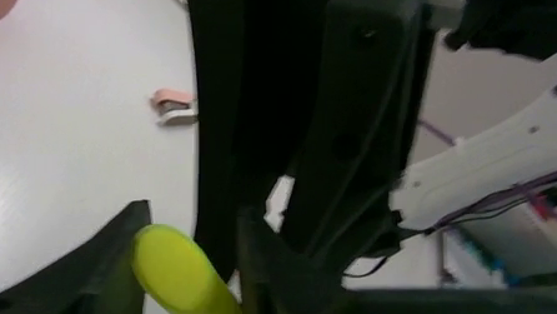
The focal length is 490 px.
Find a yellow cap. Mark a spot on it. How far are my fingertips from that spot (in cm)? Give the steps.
Where the fingertips would meet: pixel (189, 215), depth ≈ 14.9 cm
Yellow cap: pixel (184, 279), depth ≈ 11.5 cm
Forward = object depth - fingertip depth = 11.5 - 14.9 = -3.4 cm
Right of the fingertips ≈ 0.0 cm
Down from the fingertips ≈ 1.1 cm
Straight-line distance = sqrt(forward^2 + right^2 + down^2) = sqrt((-3.4)^2 + 0.0^2 + 1.1^2) = 3.6 cm
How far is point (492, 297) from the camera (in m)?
0.034
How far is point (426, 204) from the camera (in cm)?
50.9
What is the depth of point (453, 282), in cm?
86.4
